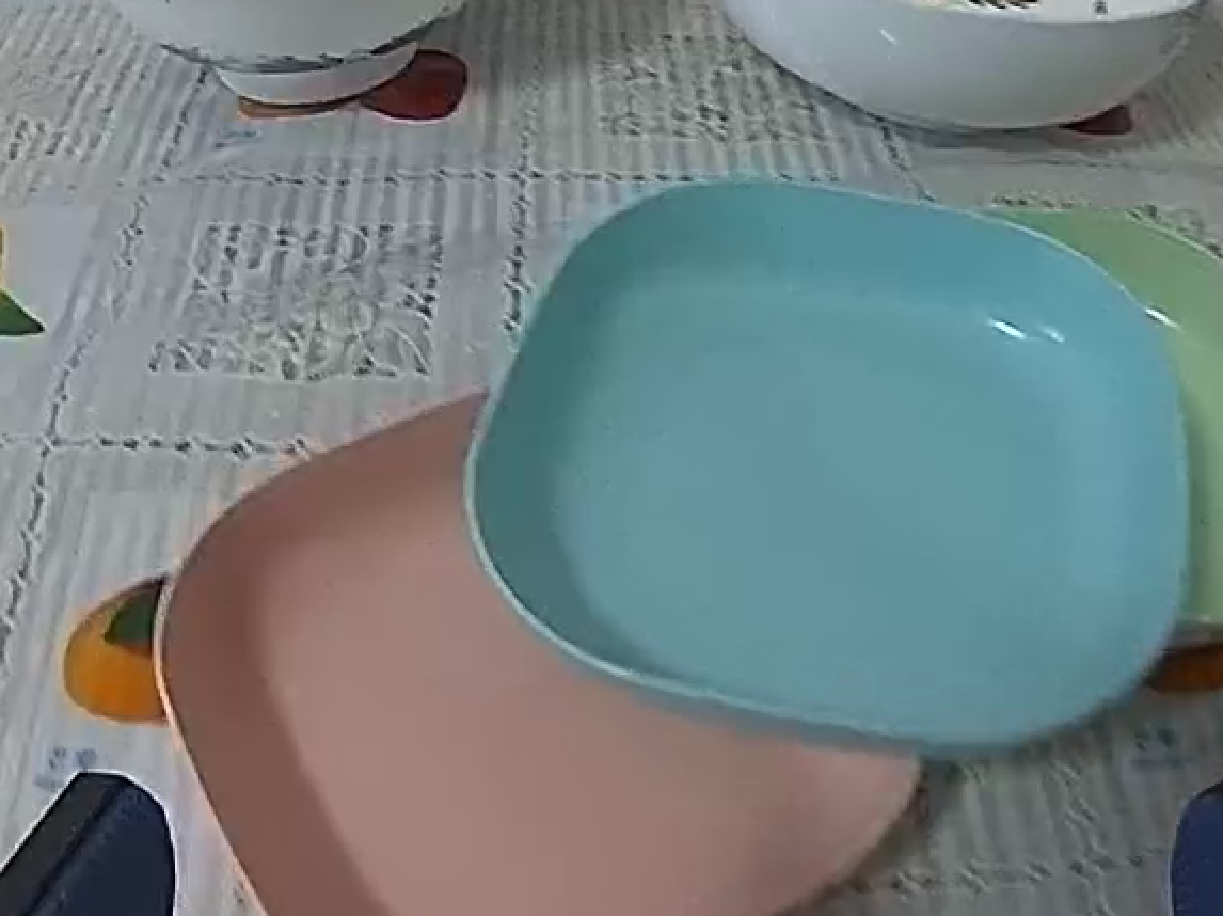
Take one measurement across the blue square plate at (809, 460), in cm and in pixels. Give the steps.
True span ≈ 14.4 cm
Edges: (493, 391), (1187, 535)
Span in the image = √((1187 − 493)² + (535 − 391)²) = 709 px
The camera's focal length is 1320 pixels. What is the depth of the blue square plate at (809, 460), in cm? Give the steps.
Depth = focal length × true span / span in the image = 1320 × 14.4 / 709 = 26.8 cm
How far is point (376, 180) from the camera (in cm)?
40.6
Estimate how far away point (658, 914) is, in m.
0.25
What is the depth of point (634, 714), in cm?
27.7
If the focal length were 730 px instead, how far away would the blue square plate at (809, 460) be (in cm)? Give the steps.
Depth = focal length × true span / span in the image = 730 × 14.4 / 709 = 14.8 cm
